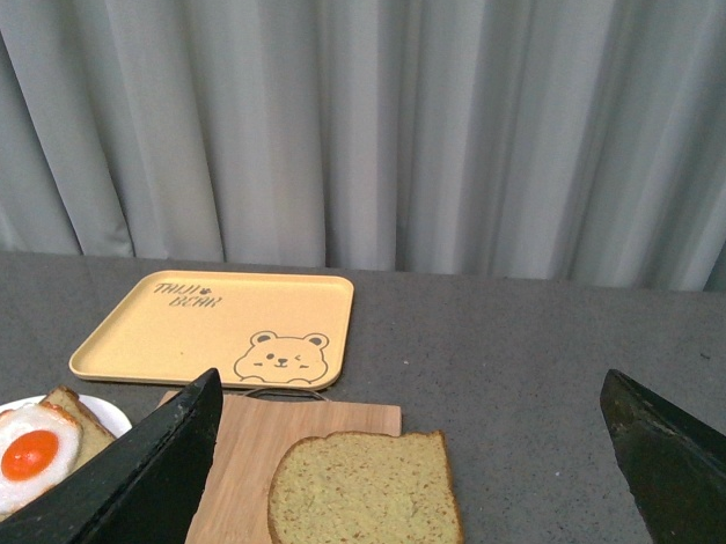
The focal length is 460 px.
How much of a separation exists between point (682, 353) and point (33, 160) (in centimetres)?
91.5

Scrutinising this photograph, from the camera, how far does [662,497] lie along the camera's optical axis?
0.266 ft

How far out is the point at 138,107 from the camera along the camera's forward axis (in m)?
0.600

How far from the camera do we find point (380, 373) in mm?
517

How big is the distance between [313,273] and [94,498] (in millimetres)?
651

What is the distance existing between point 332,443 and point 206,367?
0.203 metres

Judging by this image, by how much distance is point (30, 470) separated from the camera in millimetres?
336

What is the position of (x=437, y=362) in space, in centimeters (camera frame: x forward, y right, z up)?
(53.3, 8.6, -10.5)

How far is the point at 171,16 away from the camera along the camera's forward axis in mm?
561

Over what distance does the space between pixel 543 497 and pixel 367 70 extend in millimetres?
506

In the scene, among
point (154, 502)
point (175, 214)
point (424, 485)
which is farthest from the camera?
point (175, 214)

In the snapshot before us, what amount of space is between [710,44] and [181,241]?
745 mm

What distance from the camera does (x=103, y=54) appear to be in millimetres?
603

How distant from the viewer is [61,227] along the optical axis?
73.4cm

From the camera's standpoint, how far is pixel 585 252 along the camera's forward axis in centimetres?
71.9

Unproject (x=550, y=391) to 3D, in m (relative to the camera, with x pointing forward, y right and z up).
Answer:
(0.492, 0.202, -0.129)

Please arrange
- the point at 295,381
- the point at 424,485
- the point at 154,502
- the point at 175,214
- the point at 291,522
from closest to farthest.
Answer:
the point at 154,502, the point at 291,522, the point at 424,485, the point at 295,381, the point at 175,214

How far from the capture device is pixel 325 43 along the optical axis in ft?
1.926

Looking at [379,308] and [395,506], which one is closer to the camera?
[395,506]

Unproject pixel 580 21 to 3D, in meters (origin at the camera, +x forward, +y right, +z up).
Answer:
(0.542, 0.257, 0.296)

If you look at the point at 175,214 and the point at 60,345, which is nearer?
the point at 60,345

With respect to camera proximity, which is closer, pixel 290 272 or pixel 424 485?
pixel 424 485

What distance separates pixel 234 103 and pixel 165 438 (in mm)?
613
